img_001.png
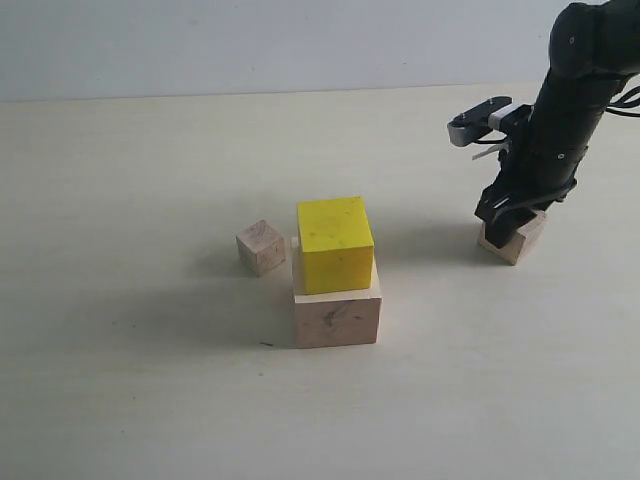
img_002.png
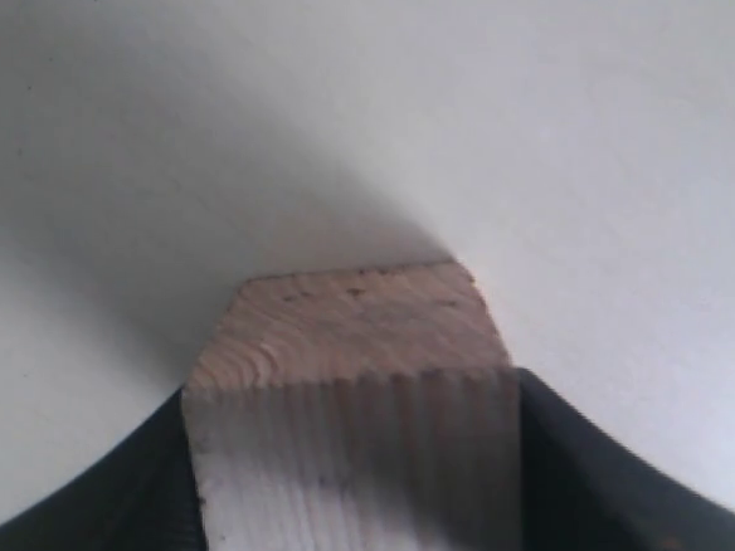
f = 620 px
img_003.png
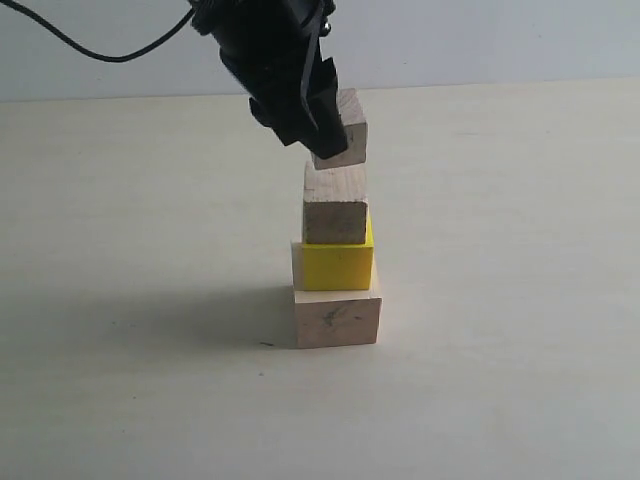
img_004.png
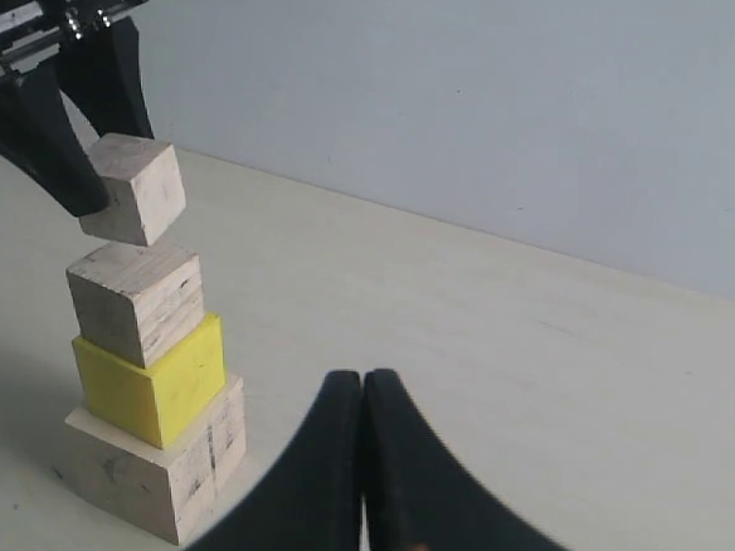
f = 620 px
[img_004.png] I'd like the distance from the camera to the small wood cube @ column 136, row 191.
Approximately 284 mm.
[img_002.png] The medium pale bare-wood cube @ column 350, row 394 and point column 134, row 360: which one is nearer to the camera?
Should be the medium pale bare-wood cube @ column 350, row 394.
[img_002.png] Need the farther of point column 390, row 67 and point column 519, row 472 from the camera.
That would be point column 390, row 67.
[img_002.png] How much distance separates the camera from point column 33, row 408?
153 mm.
